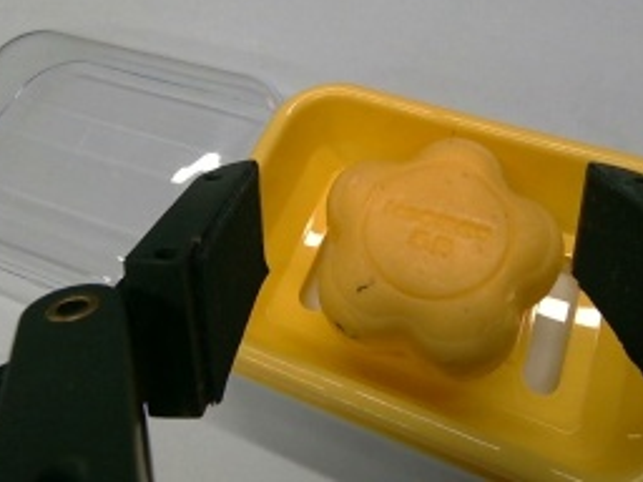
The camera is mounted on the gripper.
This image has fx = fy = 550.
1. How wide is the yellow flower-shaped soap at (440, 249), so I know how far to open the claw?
The physical width of the yellow flower-shaped soap at (440, 249) comes out to 6.0 centimeters.
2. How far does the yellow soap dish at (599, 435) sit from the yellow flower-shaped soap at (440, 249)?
The yellow soap dish at (599, 435) lies at a distance from the yellow flower-shaped soap at (440, 249) of about 6.3 centimeters.
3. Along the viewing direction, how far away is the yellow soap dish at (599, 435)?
The estimated depth of the yellow soap dish at (599, 435) from the camera is 13.8 centimeters.
